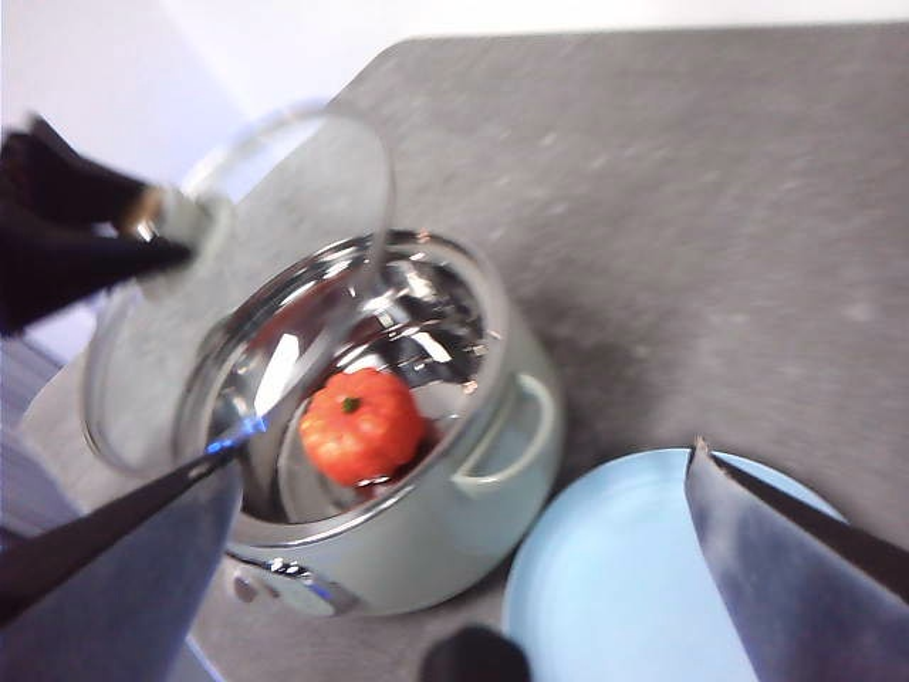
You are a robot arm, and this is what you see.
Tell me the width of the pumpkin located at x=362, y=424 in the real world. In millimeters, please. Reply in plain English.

Just about 78 millimetres.

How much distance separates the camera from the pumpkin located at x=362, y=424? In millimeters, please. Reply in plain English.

Somewhere near 400 millimetres.

